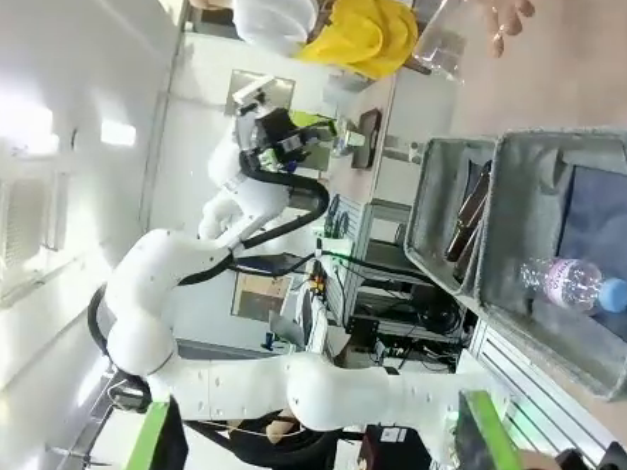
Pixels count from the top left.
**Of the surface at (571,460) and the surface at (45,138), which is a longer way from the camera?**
the surface at (45,138)

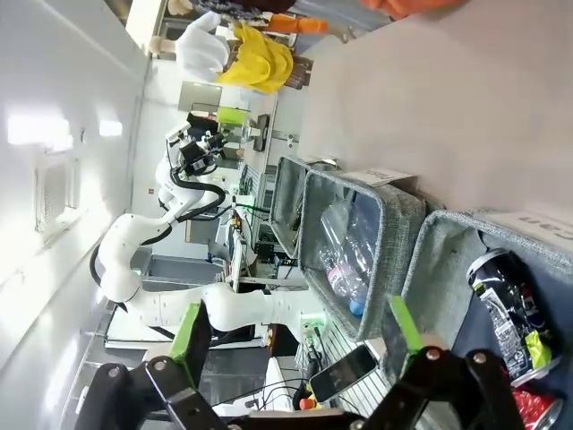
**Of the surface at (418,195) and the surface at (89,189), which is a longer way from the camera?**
the surface at (89,189)

